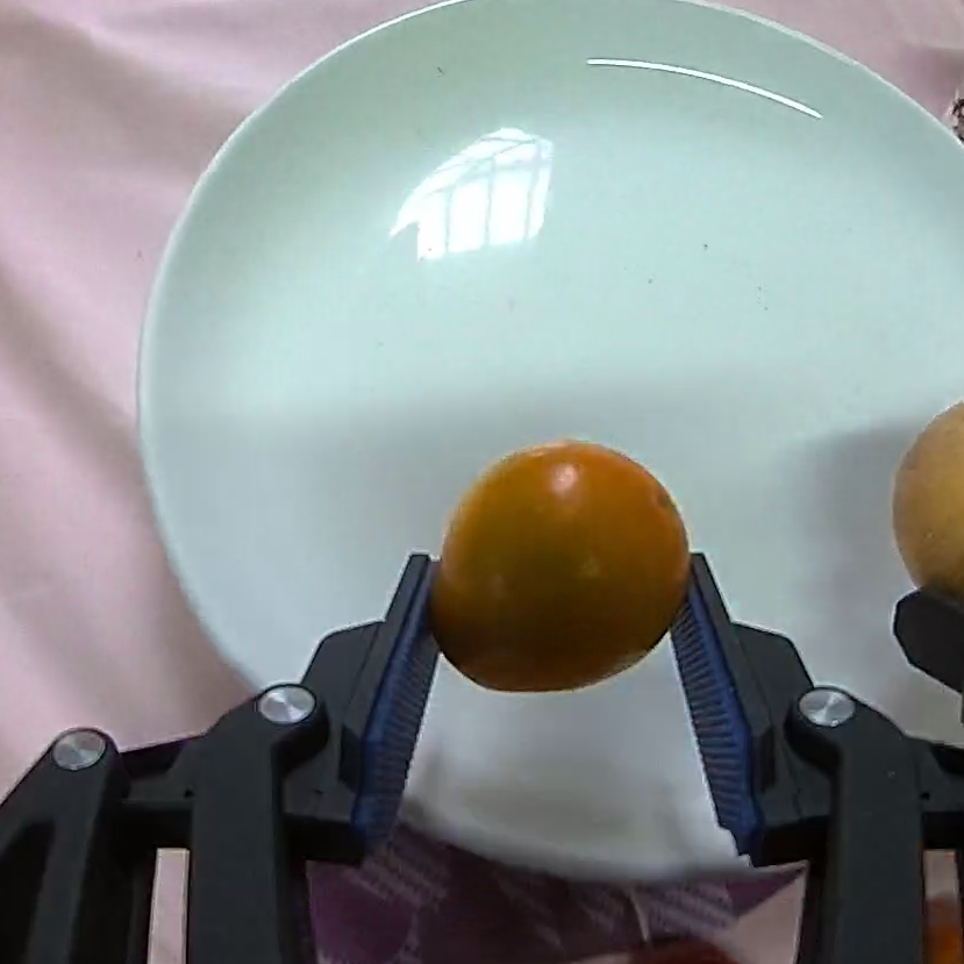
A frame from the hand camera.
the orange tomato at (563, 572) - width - 3.8 centimetres
